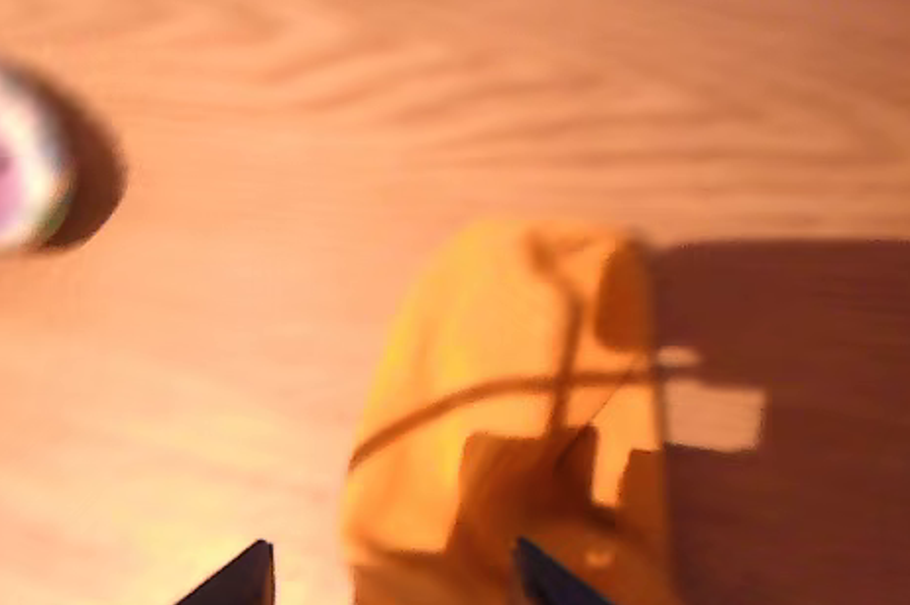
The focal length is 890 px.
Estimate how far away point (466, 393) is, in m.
0.21
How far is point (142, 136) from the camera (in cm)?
26.3
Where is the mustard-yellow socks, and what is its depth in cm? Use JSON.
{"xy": [521, 399], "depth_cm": 20.8}
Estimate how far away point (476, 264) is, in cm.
21.2
